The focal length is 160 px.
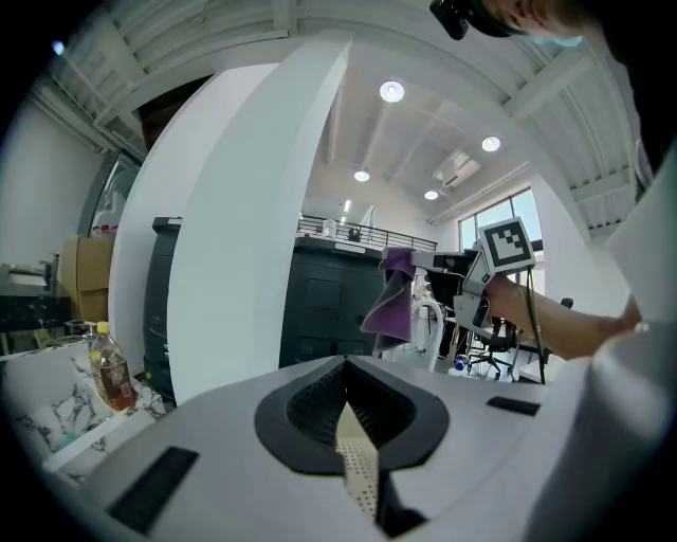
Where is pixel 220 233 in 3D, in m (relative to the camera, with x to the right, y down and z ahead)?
(-0.242, -0.083, 0.270)

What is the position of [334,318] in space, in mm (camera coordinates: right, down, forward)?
(-29, 186, 674)

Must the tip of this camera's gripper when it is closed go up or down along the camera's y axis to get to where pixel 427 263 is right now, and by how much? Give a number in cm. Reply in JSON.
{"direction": "up", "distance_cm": 7.3}

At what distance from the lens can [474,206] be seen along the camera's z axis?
4315mm

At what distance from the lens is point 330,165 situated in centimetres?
534.4

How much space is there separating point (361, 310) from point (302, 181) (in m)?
0.56

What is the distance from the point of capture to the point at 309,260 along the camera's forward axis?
0.68 meters

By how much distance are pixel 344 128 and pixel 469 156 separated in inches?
149.96

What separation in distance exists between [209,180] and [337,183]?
619.2 cm

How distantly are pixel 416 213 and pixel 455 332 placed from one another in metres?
5.43

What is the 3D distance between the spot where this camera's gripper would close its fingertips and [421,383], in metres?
0.06

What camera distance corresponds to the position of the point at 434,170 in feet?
14.55

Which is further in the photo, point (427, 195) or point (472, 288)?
point (427, 195)

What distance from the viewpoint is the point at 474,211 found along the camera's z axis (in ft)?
14.65

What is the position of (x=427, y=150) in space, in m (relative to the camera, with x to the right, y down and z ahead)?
(2.633, -3.799, 3.803)

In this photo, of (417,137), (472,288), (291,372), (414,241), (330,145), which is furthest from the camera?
(414,241)

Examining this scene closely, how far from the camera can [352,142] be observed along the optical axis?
4.28m

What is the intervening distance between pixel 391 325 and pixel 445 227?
23.751 ft

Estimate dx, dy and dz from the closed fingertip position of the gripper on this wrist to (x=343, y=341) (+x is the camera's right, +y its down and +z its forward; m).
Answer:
(-0.001, 0.239, 0.565)

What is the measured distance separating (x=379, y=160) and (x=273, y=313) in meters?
6.11

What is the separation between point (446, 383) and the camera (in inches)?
2.38

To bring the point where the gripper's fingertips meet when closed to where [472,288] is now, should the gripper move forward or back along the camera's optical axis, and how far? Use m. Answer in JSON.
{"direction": "forward", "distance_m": 0.069}

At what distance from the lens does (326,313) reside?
66.9 cm

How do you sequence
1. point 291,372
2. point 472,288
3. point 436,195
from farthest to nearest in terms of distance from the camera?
point 436,195 → point 472,288 → point 291,372

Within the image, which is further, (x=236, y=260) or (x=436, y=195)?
(x=436, y=195)

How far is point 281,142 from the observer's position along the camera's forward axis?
0.959 feet

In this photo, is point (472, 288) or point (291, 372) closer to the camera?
point (291, 372)
